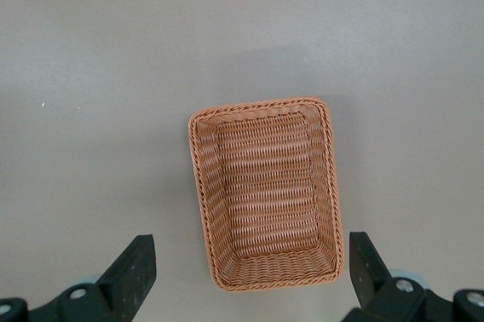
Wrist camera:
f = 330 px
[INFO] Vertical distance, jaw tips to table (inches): 18
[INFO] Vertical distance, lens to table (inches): 24
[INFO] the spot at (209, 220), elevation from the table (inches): 2
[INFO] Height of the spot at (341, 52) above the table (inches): 0
